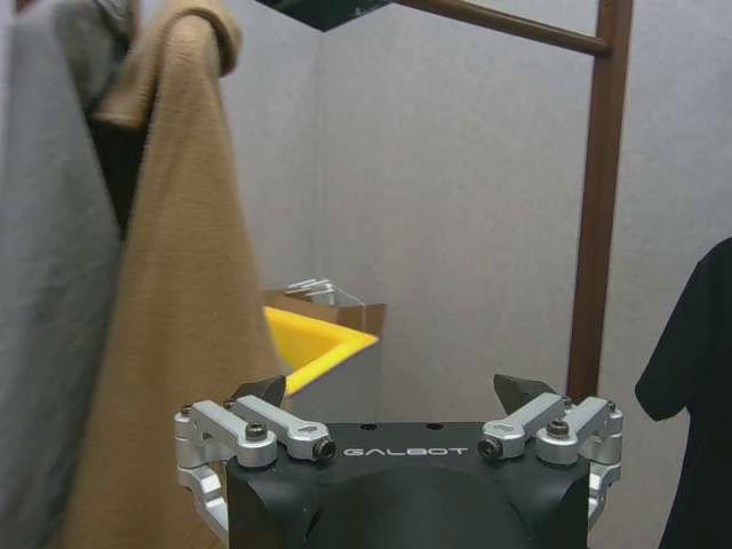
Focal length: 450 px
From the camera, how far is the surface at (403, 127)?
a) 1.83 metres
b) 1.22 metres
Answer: b) 1.22 metres
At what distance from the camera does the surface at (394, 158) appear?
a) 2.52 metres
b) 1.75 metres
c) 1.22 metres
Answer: c) 1.22 metres
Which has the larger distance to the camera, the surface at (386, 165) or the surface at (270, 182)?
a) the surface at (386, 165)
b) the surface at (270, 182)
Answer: b) the surface at (270, 182)
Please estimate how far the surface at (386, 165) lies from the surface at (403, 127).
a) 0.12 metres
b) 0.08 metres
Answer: a) 0.12 metres
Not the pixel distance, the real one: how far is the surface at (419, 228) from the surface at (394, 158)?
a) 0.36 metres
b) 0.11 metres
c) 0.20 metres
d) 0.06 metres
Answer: c) 0.20 metres
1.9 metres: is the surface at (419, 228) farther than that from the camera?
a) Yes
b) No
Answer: b) No
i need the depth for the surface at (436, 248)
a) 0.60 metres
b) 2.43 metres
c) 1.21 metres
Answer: c) 1.21 metres
